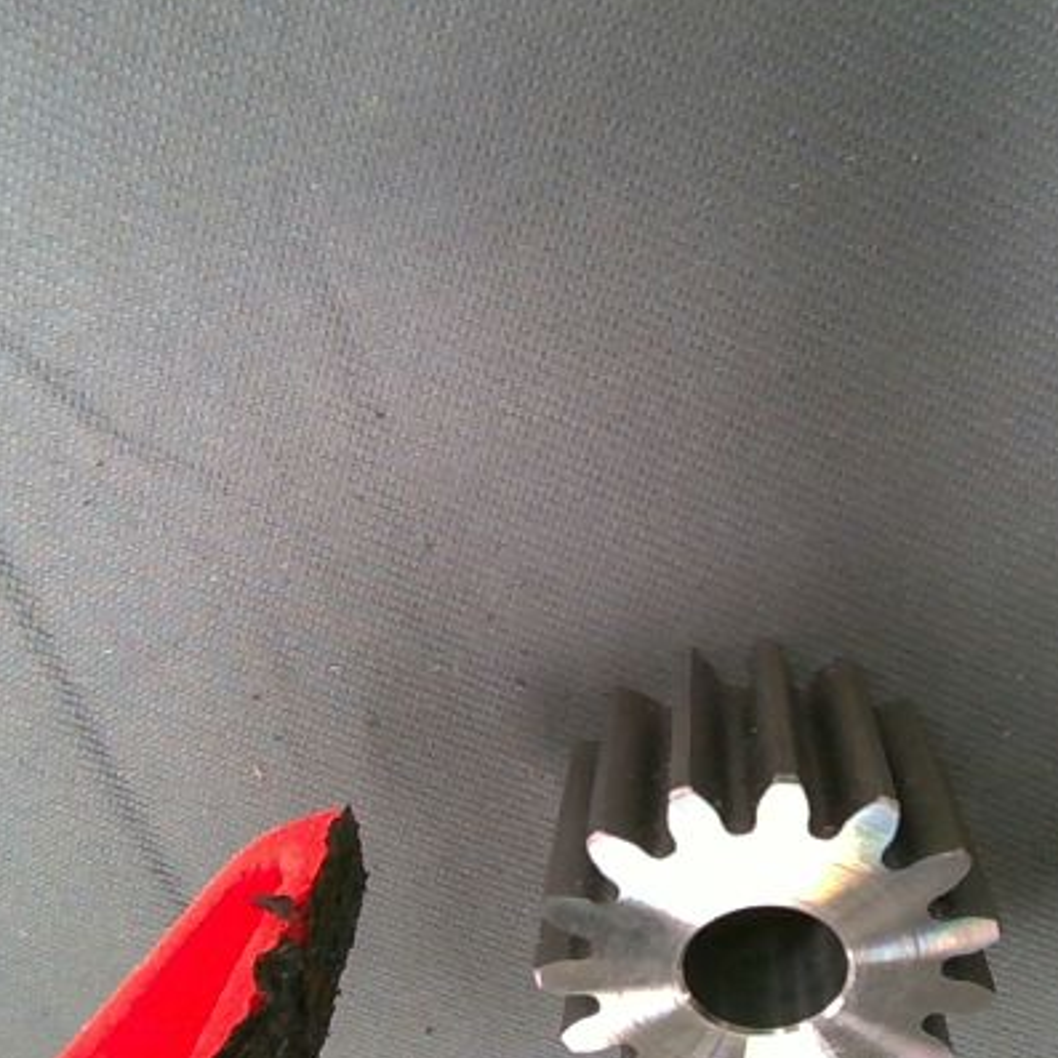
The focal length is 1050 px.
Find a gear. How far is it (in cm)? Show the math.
Pixel: (768, 880)
Opposite edges: (552, 854), (997, 923)
Span in the image = √((997 - 552)² + (923 - 854)²) = 450 px
Real span ≈ 4.0 cm
Depth = focal length · real span / span in the image = 1050 · 4.0 / 450 = 9.3 cm
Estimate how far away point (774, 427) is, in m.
0.099
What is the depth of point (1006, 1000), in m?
0.131
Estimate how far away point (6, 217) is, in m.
0.093
